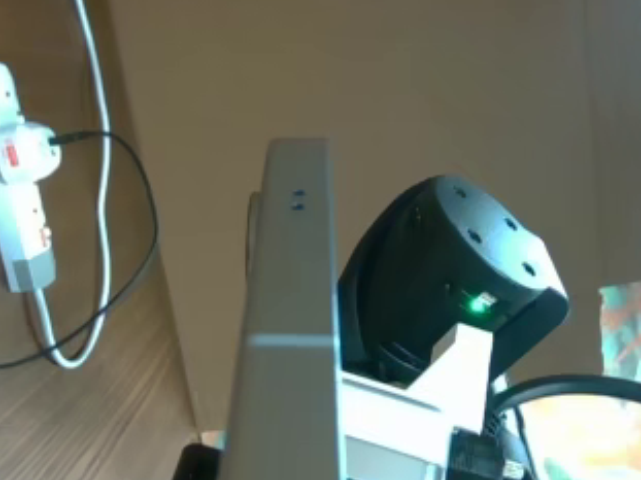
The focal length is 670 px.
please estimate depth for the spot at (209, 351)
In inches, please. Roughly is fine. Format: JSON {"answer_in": 42}
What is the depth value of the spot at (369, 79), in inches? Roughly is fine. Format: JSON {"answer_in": 37}
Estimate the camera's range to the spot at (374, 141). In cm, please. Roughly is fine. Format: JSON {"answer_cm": 95}
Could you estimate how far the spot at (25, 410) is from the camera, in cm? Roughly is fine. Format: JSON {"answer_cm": 59}
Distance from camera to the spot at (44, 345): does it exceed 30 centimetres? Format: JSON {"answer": true}
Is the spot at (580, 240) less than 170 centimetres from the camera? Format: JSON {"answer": true}
